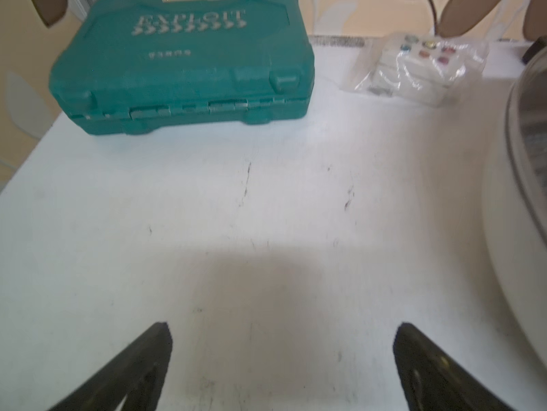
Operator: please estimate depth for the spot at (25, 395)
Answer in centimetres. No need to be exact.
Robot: 15cm.
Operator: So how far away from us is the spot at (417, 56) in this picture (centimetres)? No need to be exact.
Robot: The depth is 24cm.
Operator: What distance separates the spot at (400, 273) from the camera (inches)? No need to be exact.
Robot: It's roughly 7in from the lens.
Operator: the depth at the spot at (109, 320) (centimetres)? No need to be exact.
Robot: Approximately 16cm.
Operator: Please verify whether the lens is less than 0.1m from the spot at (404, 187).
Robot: no
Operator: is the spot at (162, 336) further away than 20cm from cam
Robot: no
